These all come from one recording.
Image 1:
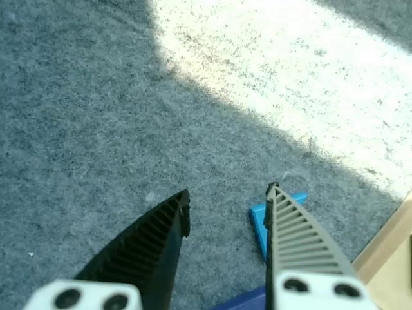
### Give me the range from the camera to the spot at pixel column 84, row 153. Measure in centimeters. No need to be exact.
17 cm.

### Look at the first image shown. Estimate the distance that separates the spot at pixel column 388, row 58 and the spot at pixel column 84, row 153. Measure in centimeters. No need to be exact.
19 cm.

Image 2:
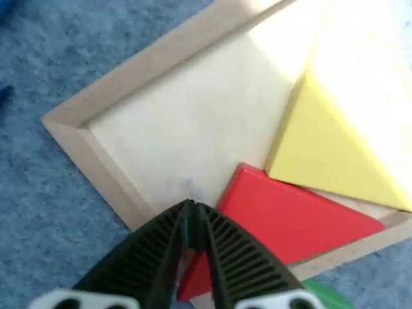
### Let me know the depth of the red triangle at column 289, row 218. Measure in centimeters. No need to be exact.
12 cm.

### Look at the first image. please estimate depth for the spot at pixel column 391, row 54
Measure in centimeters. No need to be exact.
18 cm.

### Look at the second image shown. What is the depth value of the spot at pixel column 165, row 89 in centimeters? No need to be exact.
11 cm.

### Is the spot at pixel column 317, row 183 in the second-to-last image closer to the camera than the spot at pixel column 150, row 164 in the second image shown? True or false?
False.

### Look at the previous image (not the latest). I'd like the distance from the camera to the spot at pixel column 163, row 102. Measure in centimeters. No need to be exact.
17 cm.

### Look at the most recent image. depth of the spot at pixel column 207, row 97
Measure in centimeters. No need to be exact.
11 cm.

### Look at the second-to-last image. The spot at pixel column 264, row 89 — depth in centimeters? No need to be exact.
18 cm.

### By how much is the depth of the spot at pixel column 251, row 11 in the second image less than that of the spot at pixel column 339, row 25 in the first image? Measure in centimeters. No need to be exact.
8 cm.

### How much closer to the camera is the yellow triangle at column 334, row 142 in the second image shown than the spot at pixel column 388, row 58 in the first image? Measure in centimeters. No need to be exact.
7 cm.

